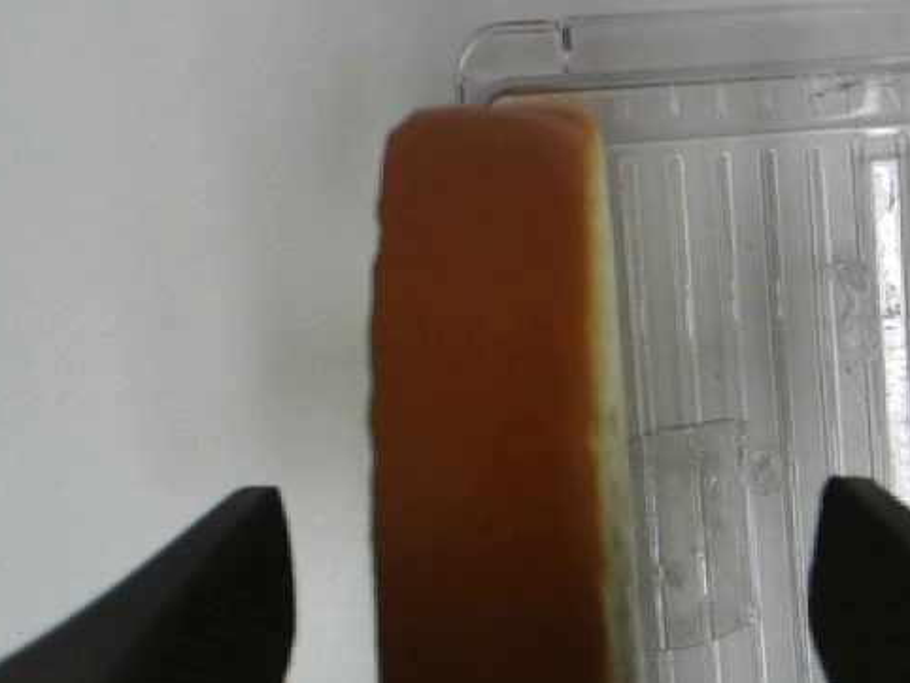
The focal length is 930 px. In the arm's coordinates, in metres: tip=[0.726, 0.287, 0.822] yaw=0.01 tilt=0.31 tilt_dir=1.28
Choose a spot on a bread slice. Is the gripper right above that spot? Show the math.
Bread slice: at (488, 461)
Going straight down, the gripper lands at: (548, 548)
Gap right in the image ≈ -0.010 m
Gap up in the image ≈ 0.021 m
Image right, in the arm's axes = (cos(yaw), sin(yaw)) = (cos(0.01), sin(0.01)) = (1.000, 0.010)
Image up, in the arm's axes = (-sin(yaw), cos(yaw)) = (-0.010, 1.000)
Move = gap right × image right + gap up × image up = -0.010 × (1.000, 0.010) + 0.021 × (-0.010, 1.000) = (-0.010, 0.021) m
Target = tip + move = (0.726, 0.287) + (-0.010, 0.021) = (0.716, 0.308) m
Length of the move = √((-0.010)² + 0.021²) = 0.023 m
Lined up (within 0.02 m)? 0.023 ≥ 0.02, so no
